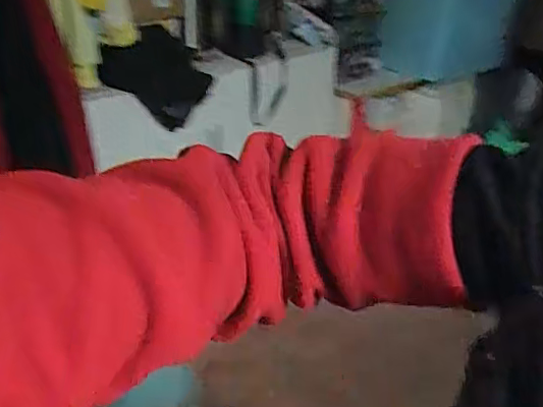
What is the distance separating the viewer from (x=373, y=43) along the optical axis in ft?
5.808

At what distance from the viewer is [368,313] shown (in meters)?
1.892

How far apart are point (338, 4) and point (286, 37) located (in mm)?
205

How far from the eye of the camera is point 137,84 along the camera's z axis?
4.981ft

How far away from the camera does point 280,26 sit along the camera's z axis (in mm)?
1774

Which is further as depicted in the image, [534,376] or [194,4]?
[194,4]

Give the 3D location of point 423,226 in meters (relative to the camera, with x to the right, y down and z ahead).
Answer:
(0.067, 0.010, 0.253)

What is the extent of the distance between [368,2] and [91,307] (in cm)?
161.9

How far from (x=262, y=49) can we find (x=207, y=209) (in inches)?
57.42

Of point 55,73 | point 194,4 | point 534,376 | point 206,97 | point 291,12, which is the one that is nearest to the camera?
point 534,376

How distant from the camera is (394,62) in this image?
5.878ft

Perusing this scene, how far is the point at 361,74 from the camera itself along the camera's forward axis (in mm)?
1837

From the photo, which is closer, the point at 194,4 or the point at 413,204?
the point at 413,204

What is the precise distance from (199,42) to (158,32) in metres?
0.572

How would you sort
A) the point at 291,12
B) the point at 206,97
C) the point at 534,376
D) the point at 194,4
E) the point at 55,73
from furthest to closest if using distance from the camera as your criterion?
1. the point at 194,4
2. the point at 291,12
3. the point at 206,97
4. the point at 55,73
5. the point at 534,376

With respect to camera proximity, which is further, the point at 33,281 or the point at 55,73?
the point at 55,73

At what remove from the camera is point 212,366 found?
1750 mm

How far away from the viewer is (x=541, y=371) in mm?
204

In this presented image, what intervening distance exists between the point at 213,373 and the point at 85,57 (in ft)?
3.385

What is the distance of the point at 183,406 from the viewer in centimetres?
145.5

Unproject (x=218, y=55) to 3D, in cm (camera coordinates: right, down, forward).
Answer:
(-15.7, -44.1, 169.6)

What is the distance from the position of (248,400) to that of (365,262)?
59.10 inches

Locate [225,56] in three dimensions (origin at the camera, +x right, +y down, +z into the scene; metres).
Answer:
(-0.134, -0.432, 1.673)
